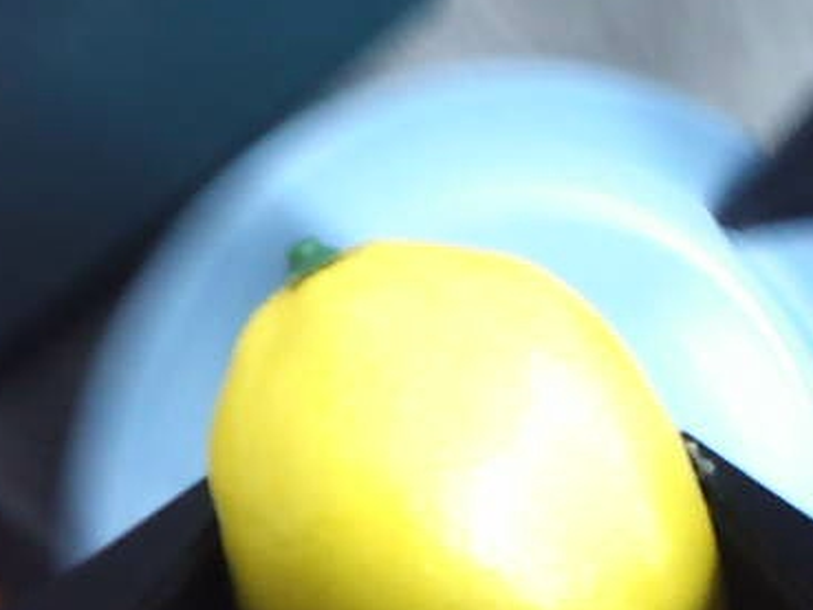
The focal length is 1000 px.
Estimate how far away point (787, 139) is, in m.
0.253
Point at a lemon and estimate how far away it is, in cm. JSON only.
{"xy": [468, 534], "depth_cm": 8.5}
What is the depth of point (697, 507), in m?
0.103
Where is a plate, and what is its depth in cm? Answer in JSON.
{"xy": [781, 340], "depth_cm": 27.9}
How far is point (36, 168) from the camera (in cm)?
33.4
